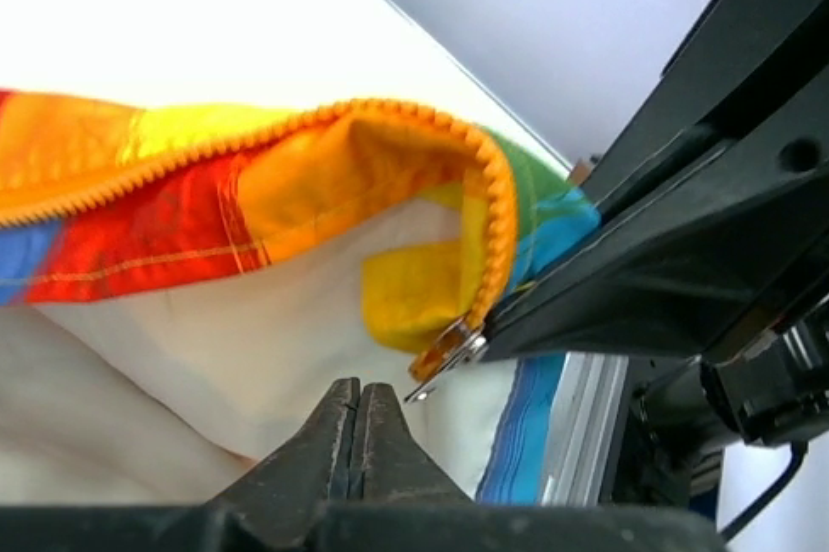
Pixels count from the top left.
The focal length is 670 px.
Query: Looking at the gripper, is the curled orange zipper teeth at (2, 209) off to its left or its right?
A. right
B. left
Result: B
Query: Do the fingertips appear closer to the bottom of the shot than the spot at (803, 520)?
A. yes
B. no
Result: B
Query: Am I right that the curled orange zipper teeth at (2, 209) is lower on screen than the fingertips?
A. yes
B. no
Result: B
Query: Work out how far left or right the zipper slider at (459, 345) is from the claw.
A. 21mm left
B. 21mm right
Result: B
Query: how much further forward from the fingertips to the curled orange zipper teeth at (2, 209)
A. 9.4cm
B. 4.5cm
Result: B
